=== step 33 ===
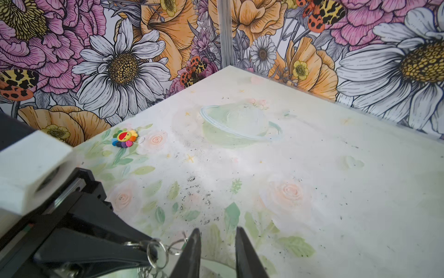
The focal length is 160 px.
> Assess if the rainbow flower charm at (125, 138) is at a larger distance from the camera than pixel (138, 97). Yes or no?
No.
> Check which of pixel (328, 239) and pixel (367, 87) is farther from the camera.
Pixel (367, 87).
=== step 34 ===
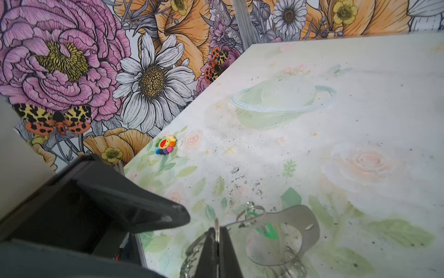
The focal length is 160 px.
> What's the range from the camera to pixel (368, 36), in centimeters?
Roughly 39.4 centimeters.
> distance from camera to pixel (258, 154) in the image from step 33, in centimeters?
Roughly 38.9 centimeters.
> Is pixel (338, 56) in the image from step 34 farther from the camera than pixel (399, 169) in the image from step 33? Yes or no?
Yes.
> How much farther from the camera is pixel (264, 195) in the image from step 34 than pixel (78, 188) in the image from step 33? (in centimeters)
12.3 centimeters.
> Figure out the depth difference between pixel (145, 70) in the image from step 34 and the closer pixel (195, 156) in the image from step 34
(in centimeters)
Roughly 12.2 centimeters.
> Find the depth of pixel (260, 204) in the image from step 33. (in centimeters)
Roughly 30.9 centimeters.
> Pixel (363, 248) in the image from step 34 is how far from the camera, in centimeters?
Roughly 18.8 centimeters.
